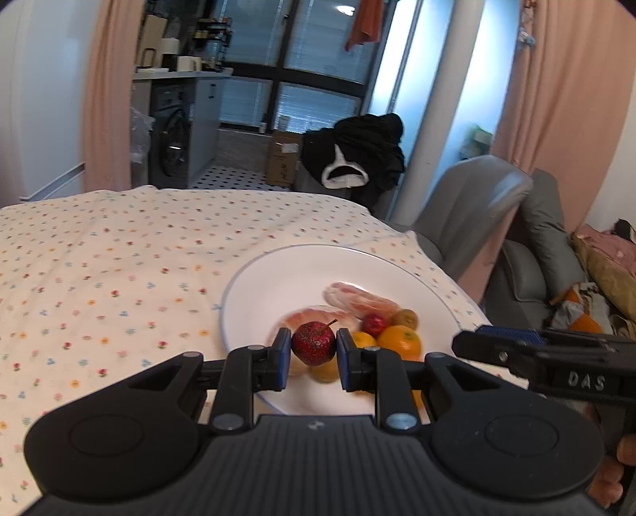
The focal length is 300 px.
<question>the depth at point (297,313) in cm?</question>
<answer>24</answer>
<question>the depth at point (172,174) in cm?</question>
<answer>168</answer>
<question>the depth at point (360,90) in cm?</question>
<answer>232</answer>
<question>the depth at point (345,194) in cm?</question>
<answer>122</answer>
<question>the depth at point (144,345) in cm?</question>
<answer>20</answer>
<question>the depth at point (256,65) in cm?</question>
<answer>220</answer>
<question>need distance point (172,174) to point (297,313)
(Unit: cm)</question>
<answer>181</answer>
